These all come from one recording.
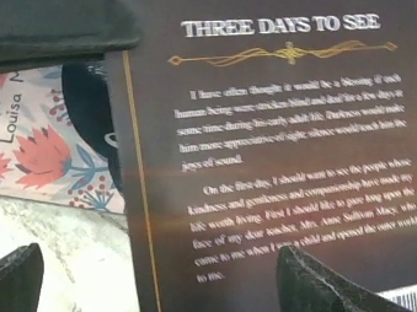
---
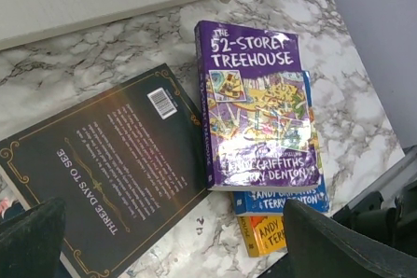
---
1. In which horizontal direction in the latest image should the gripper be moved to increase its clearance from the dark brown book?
right
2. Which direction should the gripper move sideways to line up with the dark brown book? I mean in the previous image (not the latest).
right
